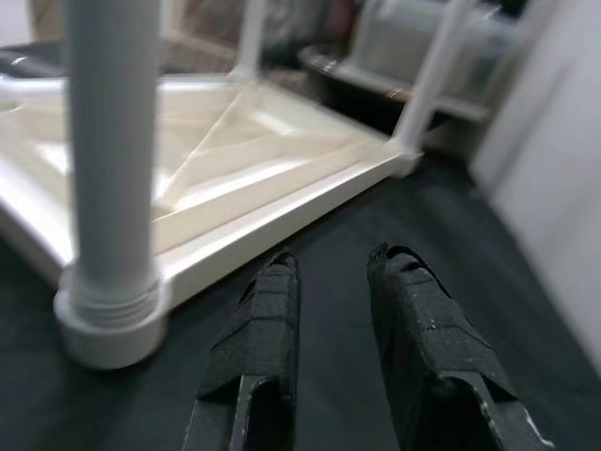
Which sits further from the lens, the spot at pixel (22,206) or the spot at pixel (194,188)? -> the spot at pixel (194,188)
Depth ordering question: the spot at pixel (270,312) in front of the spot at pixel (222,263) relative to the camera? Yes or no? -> yes
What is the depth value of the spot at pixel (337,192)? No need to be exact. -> about 16in
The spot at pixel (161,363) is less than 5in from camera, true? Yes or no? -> no
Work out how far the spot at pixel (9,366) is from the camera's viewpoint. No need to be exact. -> about 8in
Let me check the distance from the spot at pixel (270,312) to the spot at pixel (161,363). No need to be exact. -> about 7in
